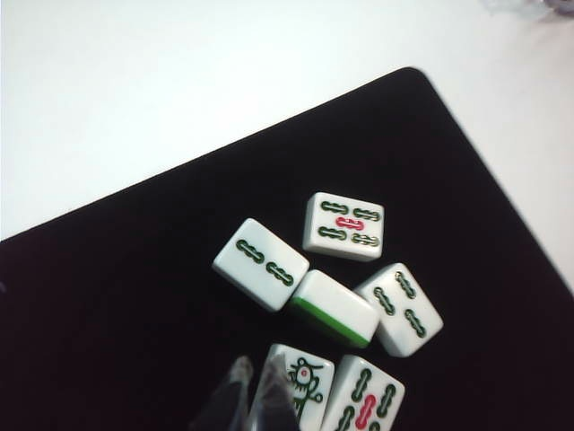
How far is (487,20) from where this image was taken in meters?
0.357

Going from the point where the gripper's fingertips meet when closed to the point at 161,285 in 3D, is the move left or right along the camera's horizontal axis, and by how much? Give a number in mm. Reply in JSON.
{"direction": "left", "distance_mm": 63}

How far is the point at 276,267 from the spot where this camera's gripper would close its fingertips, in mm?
125

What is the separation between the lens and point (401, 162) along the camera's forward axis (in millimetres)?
288

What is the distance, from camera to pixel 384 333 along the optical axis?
0.754ft

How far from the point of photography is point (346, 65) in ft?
0.997

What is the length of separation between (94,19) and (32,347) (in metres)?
0.201

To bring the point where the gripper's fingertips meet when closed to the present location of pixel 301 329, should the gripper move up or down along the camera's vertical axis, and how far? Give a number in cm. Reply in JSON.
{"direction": "down", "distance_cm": 2.7}

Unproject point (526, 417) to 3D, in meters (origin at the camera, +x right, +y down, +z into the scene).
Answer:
(0.144, 0.125, 0.254)

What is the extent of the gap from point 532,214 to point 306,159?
0.582 feet

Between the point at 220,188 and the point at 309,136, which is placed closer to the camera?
the point at 220,188

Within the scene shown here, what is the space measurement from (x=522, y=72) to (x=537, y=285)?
18.4cm

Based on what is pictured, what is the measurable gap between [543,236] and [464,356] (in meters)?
0.117

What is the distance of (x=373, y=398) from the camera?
0.213 metres

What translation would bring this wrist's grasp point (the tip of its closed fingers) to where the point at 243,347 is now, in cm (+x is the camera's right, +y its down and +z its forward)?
(-1.9, 3.4, 12.9)

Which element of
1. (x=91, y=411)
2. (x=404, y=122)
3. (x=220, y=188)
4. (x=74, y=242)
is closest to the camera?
(x=91, y=411)

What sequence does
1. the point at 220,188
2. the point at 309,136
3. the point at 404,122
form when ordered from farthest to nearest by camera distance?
the point at 404,122 → the point at 309,136 → the point at 220,188

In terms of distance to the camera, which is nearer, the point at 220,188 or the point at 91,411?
the point at 91,411

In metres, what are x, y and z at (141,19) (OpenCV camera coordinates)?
(-0.102, -0.131, 0.272)

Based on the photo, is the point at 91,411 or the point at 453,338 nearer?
the point at 91,411

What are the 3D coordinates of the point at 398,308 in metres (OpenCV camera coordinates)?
(0.059, 0.052, 0.232)

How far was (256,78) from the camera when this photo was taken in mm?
281

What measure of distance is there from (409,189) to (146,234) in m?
0.174

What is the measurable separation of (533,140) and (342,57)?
0.168 m

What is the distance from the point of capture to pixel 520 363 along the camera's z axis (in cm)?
26.4

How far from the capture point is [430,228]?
0.910 ft

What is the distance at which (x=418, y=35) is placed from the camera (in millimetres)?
331
